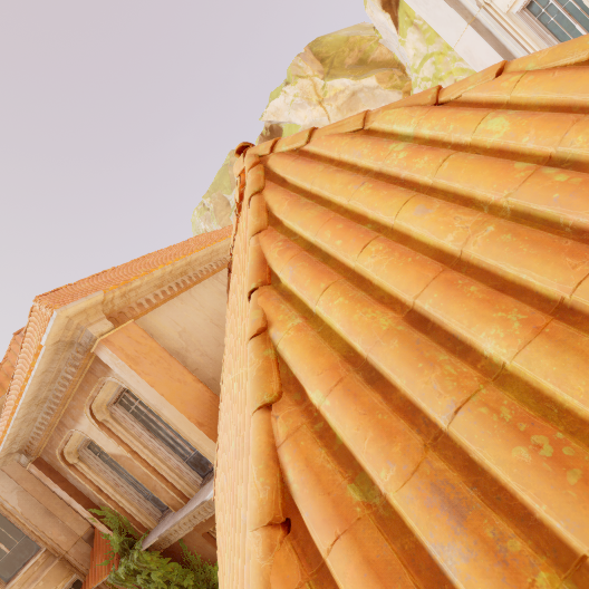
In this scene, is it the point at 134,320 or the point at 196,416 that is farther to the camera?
the point at 134,320

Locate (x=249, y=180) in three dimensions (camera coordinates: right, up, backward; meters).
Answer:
(-0.32, 0.82, -2.62)

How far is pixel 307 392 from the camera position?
4.55ft

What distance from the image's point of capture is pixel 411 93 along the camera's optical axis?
15249 mm

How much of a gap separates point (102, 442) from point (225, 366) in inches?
183

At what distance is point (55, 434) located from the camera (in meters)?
8.45

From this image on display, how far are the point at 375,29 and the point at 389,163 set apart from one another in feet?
64.8

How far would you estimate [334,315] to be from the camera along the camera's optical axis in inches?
58.8

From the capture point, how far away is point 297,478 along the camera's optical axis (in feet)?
3.89

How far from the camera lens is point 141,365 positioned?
21.4 ft

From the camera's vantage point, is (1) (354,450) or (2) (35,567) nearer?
(1) (354,450)

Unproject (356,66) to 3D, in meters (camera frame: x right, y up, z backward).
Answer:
(3.05, 11.05, -17.45)

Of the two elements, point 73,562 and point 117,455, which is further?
point 73,562

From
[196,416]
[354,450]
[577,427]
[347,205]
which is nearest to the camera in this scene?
[577,427]

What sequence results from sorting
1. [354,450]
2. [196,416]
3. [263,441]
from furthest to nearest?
[196,416] → [263,441] → [354,450]

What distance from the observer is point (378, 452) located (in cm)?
107

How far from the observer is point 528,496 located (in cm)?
82

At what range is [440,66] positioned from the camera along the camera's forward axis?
1195 cm

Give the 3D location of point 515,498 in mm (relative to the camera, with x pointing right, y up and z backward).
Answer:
(556, -511, -855)

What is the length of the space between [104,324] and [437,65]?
12.9 meters

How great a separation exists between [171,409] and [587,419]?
6518 mm

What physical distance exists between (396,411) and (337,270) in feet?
2.45

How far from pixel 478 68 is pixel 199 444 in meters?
10.7
